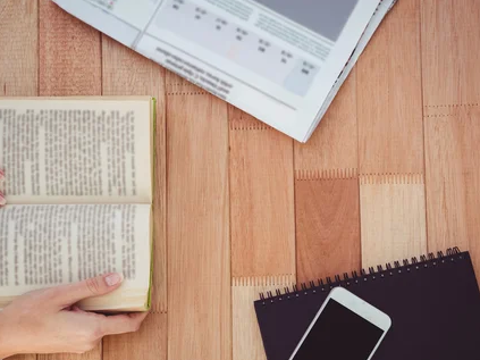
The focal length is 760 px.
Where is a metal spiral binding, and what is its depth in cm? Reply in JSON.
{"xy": [367, 274], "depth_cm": 75.4}
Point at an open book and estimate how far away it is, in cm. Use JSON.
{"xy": [66, 199], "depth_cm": 75.2}
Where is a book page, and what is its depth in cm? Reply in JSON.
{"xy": [56, 248], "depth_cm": 73.5}
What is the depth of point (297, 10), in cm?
76.3
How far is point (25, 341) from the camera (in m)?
0.72
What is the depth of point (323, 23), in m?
0.76
